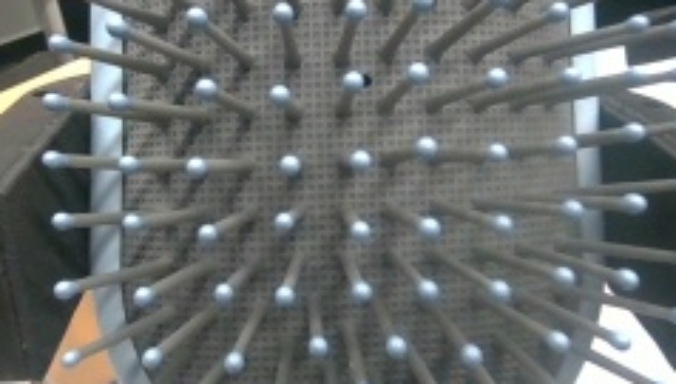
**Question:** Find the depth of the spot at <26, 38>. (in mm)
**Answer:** 1747

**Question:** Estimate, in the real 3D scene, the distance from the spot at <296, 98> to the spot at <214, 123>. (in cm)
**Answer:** 1.3

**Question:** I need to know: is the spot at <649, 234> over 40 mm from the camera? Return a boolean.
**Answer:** true

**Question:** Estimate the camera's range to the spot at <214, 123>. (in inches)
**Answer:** 3.6

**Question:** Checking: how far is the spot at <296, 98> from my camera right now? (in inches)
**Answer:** 3.6

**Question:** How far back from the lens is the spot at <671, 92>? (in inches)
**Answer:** 16.7

